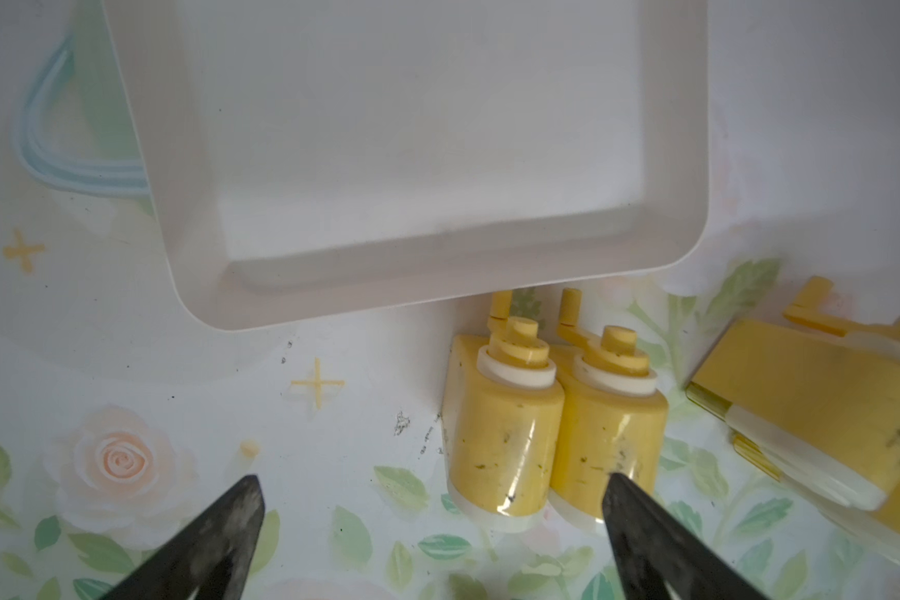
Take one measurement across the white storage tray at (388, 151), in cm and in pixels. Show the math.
Physical span ~ 27.6 cm
Edges: (145, 164), (707, 164)
Apparent span = 707 - 145 = 562 px
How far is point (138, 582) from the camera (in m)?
0.062
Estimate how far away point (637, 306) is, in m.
0.222
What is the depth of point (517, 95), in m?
0.198
